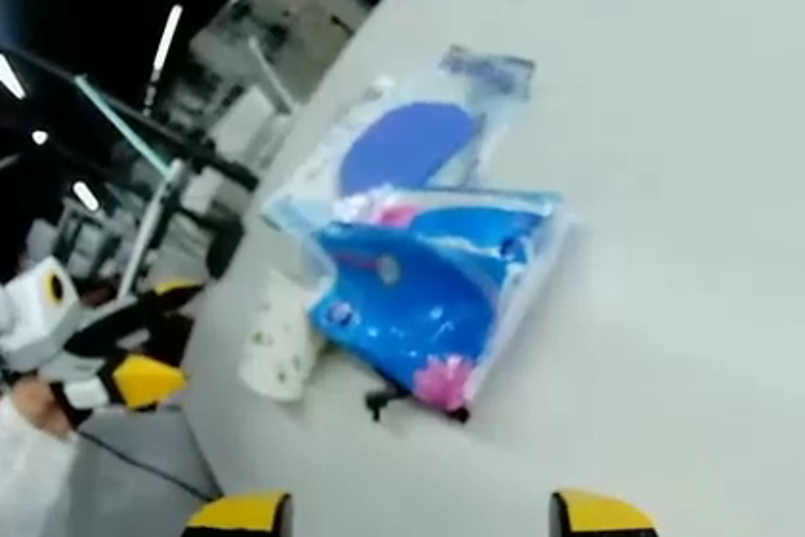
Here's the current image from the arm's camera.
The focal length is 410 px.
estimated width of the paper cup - 5 centimetres.
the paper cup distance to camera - 25 centimetres.
